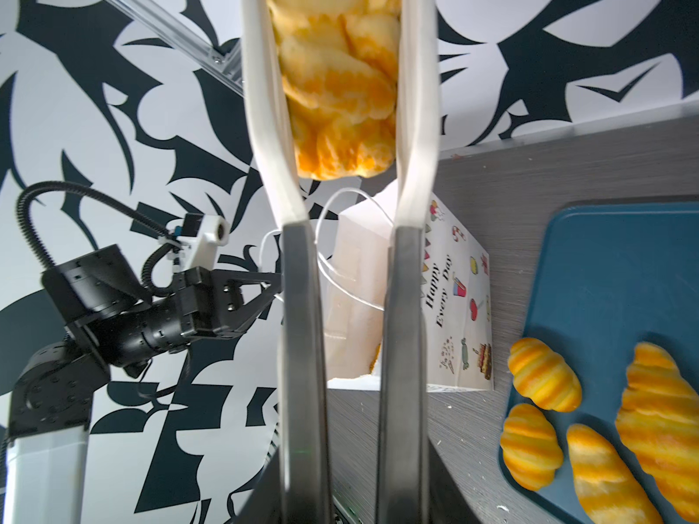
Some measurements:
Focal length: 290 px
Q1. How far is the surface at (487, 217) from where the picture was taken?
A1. ~53.2cm

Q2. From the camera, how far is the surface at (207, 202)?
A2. ~66.8cm

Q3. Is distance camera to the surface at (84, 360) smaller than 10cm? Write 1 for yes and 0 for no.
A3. 0

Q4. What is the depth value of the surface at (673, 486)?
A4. ~27.3cm

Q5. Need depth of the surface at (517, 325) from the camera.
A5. ~44.7cm

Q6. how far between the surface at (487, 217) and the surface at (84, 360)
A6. ~59.3cm

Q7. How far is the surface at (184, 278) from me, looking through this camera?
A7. ~31.7cm

